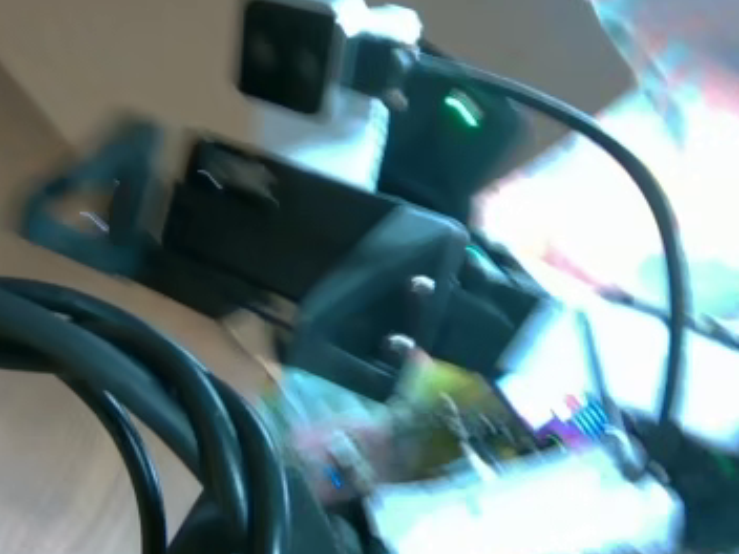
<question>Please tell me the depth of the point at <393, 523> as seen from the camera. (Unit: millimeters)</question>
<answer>463 millimeters</answer>
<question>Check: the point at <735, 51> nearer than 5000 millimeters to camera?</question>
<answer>yep</answer>
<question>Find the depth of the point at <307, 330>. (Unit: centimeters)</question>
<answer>18.1 centimeters</answer>
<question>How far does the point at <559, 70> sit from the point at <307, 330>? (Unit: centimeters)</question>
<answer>79.3 centimeters</answer>
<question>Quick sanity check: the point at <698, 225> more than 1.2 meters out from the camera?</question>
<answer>yep</answer>
